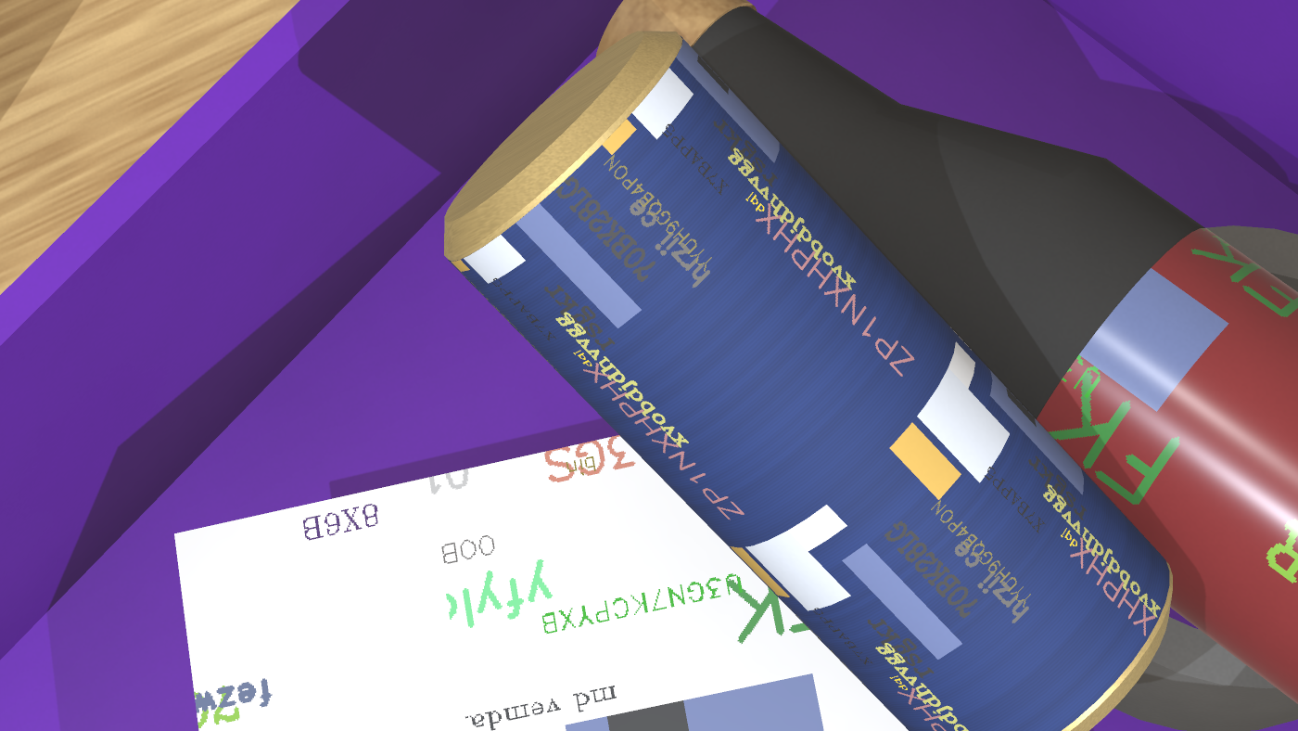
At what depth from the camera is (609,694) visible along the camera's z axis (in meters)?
0.479

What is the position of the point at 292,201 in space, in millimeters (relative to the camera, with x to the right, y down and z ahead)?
(-70, -32, 514)

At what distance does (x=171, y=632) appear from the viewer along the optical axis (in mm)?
556

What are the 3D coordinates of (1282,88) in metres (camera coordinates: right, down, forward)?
(0.134, -0.058, 0.551)

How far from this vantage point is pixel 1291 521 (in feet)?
1.464

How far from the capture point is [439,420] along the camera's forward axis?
569 mm

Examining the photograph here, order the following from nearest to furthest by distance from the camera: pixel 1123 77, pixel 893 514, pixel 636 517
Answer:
pixel 893 514 < pixel 636 517 < pixel 1123 77

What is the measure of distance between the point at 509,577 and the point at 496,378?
92mm

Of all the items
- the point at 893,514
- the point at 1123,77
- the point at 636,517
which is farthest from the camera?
the point at 1123,77

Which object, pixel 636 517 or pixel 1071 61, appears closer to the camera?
pixel 636 517

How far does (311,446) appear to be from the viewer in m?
0.568

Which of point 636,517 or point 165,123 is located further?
point 165,123

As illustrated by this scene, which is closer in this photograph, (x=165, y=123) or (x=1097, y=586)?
(x=1097, y=586)

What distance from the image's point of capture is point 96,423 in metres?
0.510

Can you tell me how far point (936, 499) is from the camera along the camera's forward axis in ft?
1.382

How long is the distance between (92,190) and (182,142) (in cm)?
13.4

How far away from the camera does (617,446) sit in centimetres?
49.2

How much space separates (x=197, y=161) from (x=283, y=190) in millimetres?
41

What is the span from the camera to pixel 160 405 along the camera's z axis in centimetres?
53.0

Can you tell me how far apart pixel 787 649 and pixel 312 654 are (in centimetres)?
9.0

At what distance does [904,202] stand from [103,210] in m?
0.145

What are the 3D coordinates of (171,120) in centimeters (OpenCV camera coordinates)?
(-10.9, -5.6, 59.6)

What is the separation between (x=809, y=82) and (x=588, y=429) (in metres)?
0.107
